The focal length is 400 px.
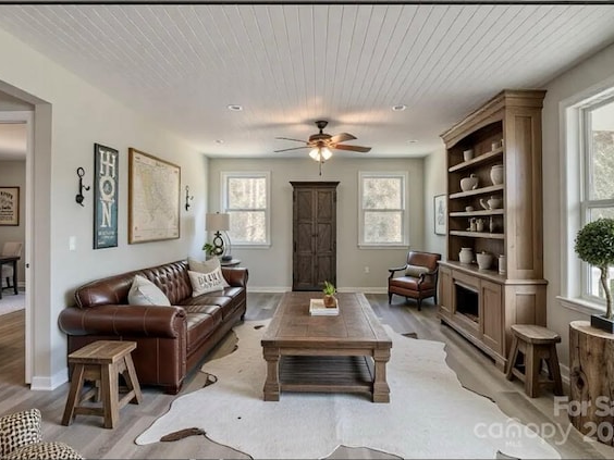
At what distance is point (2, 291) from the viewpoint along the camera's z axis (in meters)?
7.36

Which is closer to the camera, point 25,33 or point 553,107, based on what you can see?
point 25,33

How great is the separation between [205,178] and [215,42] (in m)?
4.57

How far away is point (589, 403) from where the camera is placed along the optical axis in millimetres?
2630

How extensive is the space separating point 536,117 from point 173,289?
4.23 m

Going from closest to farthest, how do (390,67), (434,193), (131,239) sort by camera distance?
(390,67)
(131,239)
(434,193)

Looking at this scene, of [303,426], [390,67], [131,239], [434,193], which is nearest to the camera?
[303,426]

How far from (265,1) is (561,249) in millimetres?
3122

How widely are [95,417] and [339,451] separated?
5.86ft

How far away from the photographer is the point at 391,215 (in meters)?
7.47

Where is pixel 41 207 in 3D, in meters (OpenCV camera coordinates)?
(-2.19, -0.19, 3.37)

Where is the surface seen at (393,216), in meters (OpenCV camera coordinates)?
(1.63, -0.25, 7.47)

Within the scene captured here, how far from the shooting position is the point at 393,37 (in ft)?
9.38

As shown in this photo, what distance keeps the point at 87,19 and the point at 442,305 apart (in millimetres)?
4809

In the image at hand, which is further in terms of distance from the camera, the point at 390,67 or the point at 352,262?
the point at 352,262

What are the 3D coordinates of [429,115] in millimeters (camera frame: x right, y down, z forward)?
(1459, -1359, 4711)

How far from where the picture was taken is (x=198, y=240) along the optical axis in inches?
275

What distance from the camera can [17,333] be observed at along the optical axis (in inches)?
193

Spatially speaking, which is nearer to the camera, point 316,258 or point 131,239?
point 131,239

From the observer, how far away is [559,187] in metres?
3.49

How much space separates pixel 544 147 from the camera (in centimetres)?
369

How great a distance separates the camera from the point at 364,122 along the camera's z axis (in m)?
5.01

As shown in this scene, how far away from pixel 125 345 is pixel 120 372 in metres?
0.19
